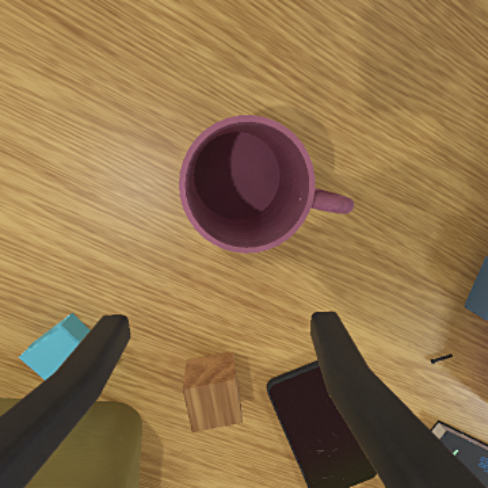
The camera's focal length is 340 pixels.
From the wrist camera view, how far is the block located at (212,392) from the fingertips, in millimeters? about 160 mm
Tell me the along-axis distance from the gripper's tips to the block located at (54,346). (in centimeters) about 11.0 cm
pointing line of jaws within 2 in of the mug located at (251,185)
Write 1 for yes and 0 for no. 1
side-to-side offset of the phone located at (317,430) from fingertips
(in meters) 0.073 m to the right
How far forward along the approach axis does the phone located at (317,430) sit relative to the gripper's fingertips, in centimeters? about 13.3 cm
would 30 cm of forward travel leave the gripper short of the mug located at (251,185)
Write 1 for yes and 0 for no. 0
